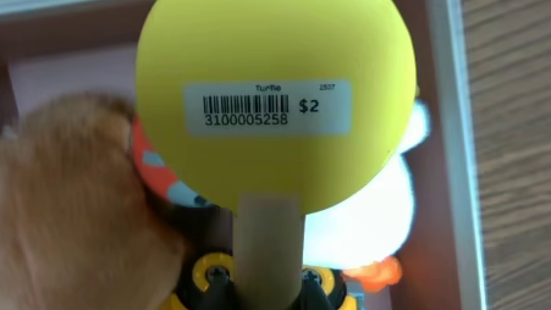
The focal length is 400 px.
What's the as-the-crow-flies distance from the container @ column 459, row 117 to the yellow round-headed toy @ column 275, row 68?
Around 9.9 centimeters
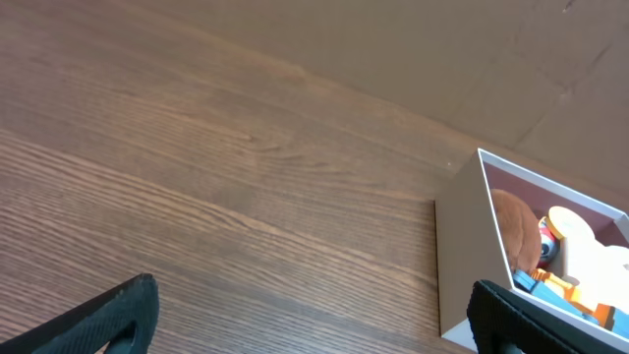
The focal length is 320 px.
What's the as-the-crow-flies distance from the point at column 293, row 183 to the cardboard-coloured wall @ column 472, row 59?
Around 39.9 centimeters
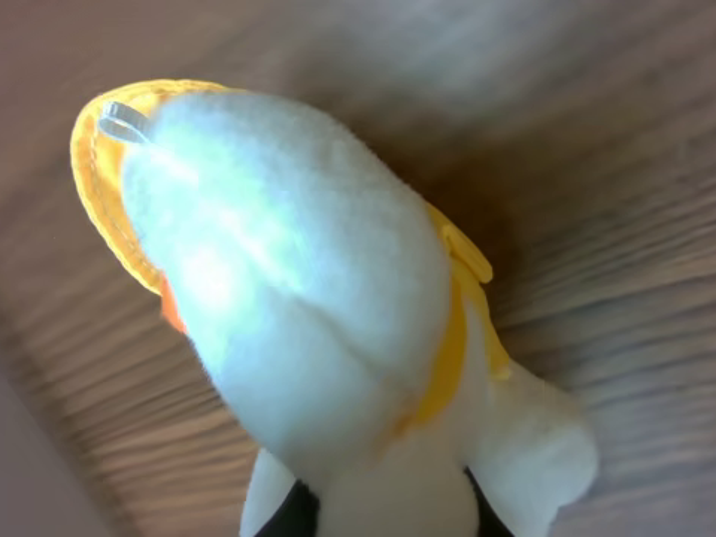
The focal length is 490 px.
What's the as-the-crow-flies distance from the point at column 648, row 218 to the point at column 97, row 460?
Around 24.8 centimeters
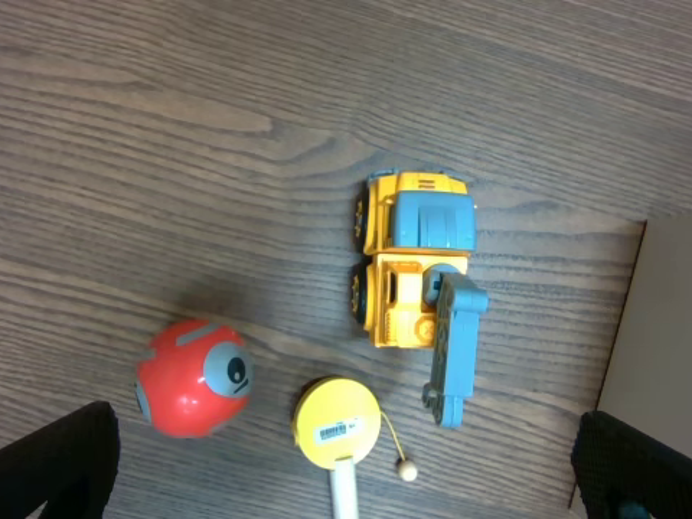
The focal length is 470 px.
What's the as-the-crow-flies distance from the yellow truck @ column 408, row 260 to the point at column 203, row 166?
Around 13.9 centimeters
